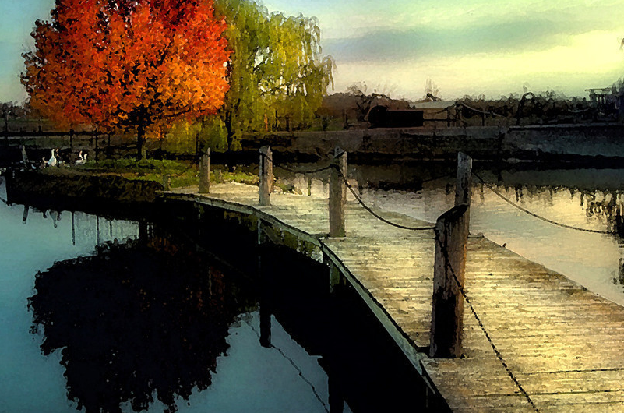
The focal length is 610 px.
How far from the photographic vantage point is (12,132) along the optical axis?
1999 inches

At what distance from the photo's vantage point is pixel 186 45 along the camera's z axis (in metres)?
22.8

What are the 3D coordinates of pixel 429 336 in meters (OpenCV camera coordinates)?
(1.21, 1.32, 6.27)

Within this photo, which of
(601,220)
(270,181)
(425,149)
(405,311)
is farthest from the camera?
(425,149)

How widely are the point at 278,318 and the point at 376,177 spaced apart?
22.3 m

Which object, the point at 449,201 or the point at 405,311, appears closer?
the point at 405,311

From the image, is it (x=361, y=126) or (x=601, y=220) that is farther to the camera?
(x=361, y=126)

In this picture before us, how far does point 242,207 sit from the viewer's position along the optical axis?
15986 mm

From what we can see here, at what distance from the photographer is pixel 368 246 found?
10.8 metres

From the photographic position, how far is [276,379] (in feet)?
30.9

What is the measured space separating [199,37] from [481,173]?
20.5 m

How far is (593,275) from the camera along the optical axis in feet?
43.6

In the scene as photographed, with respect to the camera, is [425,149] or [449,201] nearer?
[449,201]

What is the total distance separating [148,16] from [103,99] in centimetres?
342

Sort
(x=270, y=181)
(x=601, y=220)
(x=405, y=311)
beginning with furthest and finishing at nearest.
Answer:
(x=601, y=220) → (x=270, y=181) → (x=405, y=311)

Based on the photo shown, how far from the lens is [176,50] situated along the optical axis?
2248 cm

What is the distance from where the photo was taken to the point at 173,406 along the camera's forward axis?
27.5 feet

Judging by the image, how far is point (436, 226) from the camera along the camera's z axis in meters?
5.90

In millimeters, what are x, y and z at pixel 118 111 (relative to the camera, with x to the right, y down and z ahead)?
(-7088, -3505, 22700)

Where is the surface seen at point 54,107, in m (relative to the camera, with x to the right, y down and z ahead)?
(-9.31, -3.62, 22.47)

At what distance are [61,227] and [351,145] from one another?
83.9 feet

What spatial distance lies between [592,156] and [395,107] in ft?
97.9

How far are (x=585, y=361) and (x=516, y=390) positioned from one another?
1.01 m
